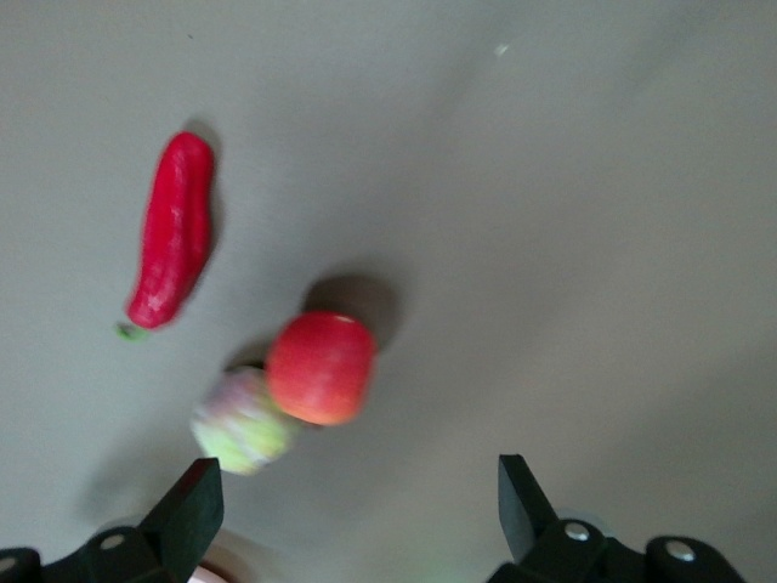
Question: How should I move — left/right, up/down — so the gripper aims at the red fruit at [322, 355]? Measure in centimetres.
Answer: Left by 3.2cm; up by 0.4cm.

Question: What's the approach distance from the fingertips to the red fruit at [322, 355]? Measure in centimetres.
Answer: ~14.1cm.

